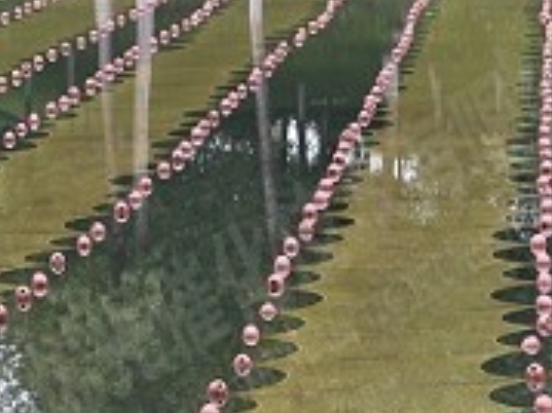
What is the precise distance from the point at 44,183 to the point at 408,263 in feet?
9.85

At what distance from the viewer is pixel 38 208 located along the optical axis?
13.6 meters

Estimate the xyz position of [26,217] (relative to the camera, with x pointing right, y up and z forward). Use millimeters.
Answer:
(-1257, -55, 13386)

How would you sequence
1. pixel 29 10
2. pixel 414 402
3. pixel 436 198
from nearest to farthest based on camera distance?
pixel 414 402 < pixel 436 198 < pixel 29 10

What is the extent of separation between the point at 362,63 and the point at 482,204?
604 cm

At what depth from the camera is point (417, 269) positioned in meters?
11.9

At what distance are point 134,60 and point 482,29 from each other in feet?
10.3

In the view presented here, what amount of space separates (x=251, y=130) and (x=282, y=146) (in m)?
0.63

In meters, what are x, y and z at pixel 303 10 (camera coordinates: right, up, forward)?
(0.24, 1.71, 23.24)

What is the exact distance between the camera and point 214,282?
457 inches

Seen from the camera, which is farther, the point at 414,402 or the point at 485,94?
the point at 485,94

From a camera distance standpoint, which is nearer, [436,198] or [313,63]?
[436,198]

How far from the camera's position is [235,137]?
15.8 meters

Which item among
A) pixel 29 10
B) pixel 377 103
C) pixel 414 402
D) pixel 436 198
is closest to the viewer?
pixel 414 402

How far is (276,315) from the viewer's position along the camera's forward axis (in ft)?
35.8

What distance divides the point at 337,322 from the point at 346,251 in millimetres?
1543

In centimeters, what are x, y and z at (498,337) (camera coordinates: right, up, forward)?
(87, -51, 1048)

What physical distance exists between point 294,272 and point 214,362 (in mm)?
1788

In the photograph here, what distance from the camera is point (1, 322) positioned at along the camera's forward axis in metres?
10.9

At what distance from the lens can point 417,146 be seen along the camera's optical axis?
15.4m

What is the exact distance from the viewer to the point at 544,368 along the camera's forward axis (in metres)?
9.86

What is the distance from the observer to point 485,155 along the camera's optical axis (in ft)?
49.2

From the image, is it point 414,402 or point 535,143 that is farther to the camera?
point 535,143
